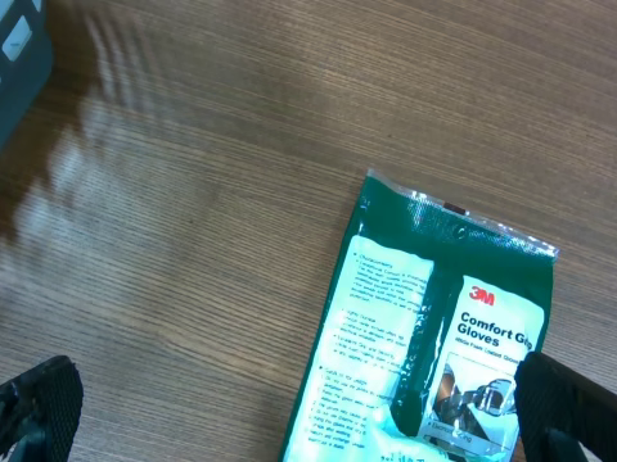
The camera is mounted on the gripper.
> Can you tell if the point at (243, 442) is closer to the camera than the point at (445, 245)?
yes
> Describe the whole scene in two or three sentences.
A shiny green 3M Comfort Grip Gloves packet lies on a brown wood-grain surface, towards the lower right. Dark gripper fingertips show at the lower left and lower right edges, the right one overlapping the packet. Part of a dark object with light openings is visible in the top left corner.
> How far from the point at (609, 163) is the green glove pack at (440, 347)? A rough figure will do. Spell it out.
eight inches
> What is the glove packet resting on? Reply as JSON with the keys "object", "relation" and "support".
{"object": "glove packet", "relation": "on", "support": "brown wood-grain surface"}
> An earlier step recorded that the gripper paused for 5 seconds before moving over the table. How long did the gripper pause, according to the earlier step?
The gripper paused for 5 seconds.
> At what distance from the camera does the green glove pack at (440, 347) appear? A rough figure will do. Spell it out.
nine inches
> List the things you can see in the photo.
Glove packet, wood-grain surface, two gripper fingertips, dark object with openings
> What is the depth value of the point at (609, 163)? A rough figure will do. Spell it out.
twelve inches
